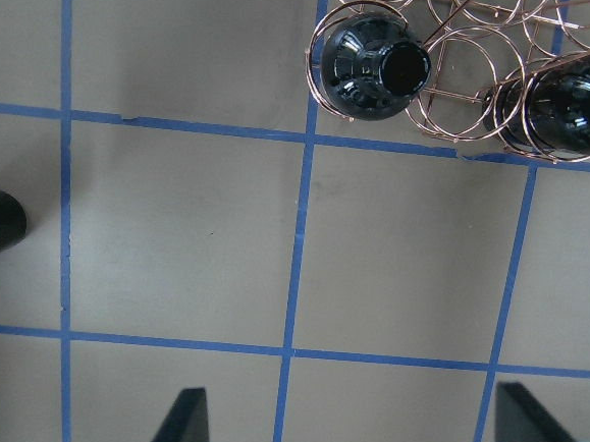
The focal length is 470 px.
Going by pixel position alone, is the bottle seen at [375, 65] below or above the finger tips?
above

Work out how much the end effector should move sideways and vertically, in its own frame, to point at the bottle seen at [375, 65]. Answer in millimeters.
right 19mm; up 126mm

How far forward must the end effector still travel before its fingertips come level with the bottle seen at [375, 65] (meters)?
0.09m

